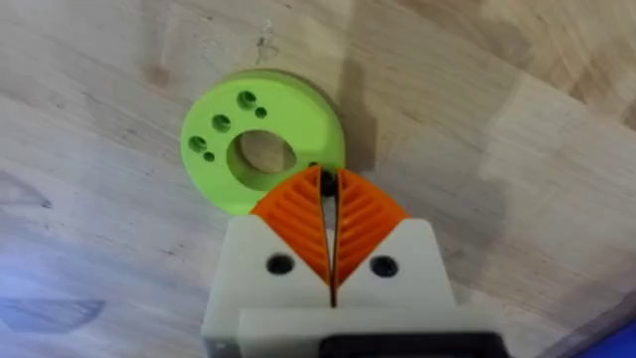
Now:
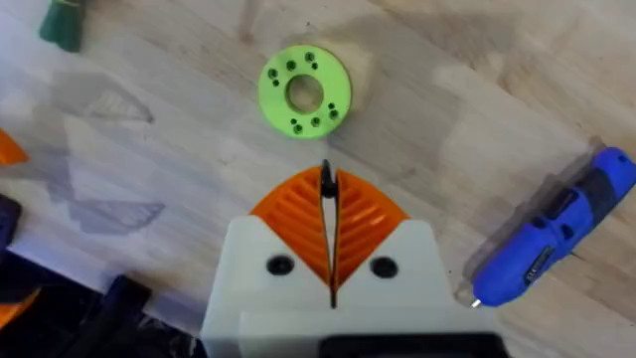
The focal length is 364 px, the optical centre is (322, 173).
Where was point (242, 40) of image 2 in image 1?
[152, 79]
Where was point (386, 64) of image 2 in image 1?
[410, 99]
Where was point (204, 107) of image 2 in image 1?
[119, 184]
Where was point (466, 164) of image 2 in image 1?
[549, 241]
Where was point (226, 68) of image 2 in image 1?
[135, 125]
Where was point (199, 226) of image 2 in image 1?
[157, 322]
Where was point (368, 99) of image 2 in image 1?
[381, 158]
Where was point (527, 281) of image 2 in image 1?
out of view
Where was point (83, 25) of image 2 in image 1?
out of view
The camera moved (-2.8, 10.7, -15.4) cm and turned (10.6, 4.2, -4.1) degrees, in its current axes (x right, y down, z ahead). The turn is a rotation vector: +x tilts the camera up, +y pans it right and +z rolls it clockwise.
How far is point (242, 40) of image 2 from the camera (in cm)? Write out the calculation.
In image 1: (152, 79)
Lens distortion: small
With the camera's turn undone = (152, 79) rotated by (-10.6, -4.2, 4.1) degrees = (130, 133)
Parallax in x = 130 - 242 = -112 px
Pixels from centre = 130 - 322 = -192 px
Depth = (focal length × move right - pixels from centre × move ahead) / parallax = (364 × (-2.8) - (-192) × (-15.4)) / (-112) = (-1019.2 - 2956.8) / (-112) = -3976 / (-112) = 35.5 cm
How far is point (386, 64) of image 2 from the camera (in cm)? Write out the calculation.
In image 1: (410, 99)
Lens distortion: small
With the camera's turn undone = (410, 99) rotated by (-10.6, -4.2, 4.1) degrees = (383, 173)
Parallax in y = 173 - 64 = 109 px
Pixels from centre = 173 - 173 = 0 px
Depth = (focal length × move down - pixels from centre × move ahead) / parallax = (364 × 10.7 - 0 × (-15.4)) / 109 = (3894.8 - 0) / 109 = 3894.8 / 109 = 35.7 cm
